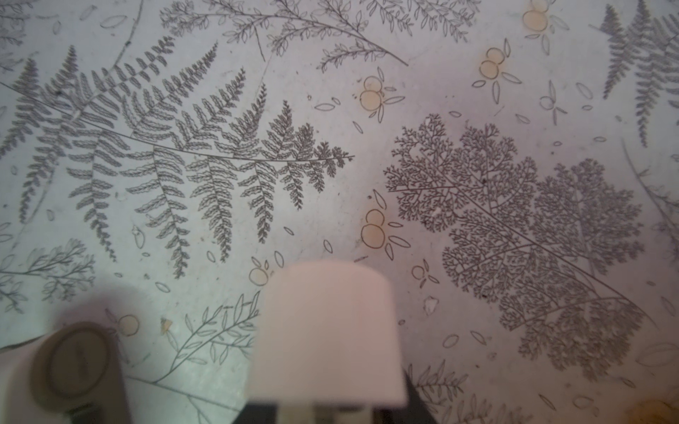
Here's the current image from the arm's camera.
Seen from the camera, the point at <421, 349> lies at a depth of 10 centimetres.
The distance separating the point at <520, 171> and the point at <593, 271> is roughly 5 centimetres.
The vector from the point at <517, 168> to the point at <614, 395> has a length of 10 centimetres.
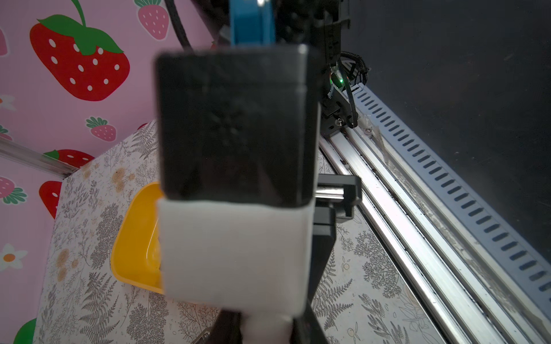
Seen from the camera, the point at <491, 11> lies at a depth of 35 centimetres.
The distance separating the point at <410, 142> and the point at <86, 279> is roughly 69 centimetres.
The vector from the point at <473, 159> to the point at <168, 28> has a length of 66 centimetres.
